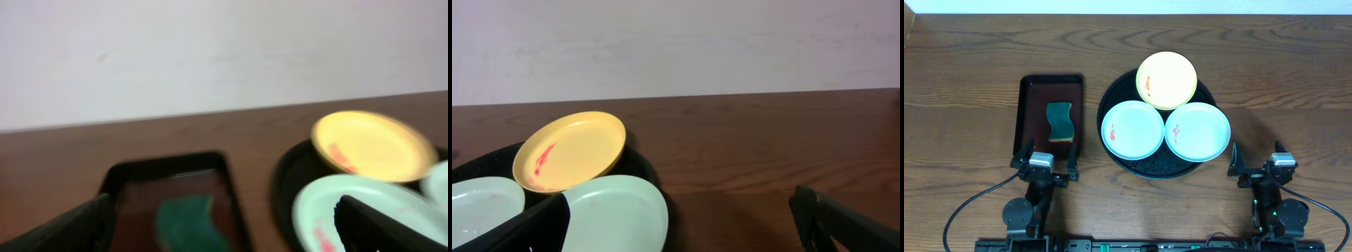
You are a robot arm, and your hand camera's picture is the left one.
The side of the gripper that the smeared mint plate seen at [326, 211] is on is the right.
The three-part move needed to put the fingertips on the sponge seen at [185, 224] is 4.8 cm to the left, 15.2 cm down and 12.0 cm forward.
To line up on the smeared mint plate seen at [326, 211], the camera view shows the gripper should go down.
